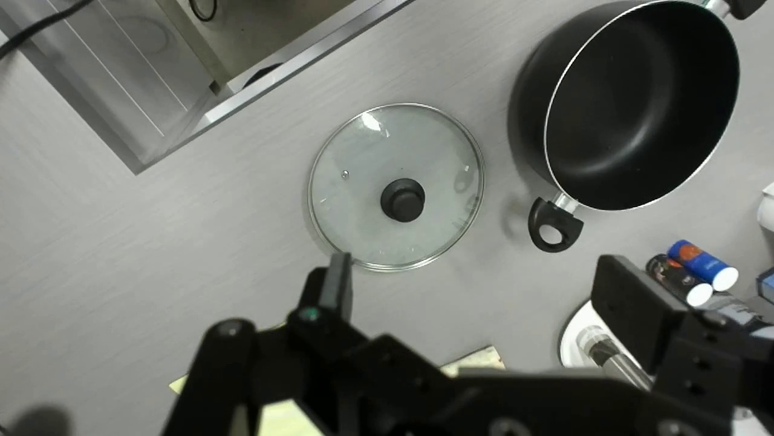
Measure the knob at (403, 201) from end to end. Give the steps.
Physical size: about 5.9 cm
Opposite edges: (403, 178), (403, 221)
Apparent size = 221 - 178 = 43 px
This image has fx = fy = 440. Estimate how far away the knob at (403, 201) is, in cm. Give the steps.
Depth = focal length * physical size / apparent size = 440 * 5.9 / 43 = 60.4 cm
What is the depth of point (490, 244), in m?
0.682
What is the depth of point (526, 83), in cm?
56.8
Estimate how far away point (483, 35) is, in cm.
54.6
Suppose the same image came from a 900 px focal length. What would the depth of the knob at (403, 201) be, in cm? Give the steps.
Depth = focal length * physical size / apparent size = 900 * 5.9 / 43 = 123.5 cm
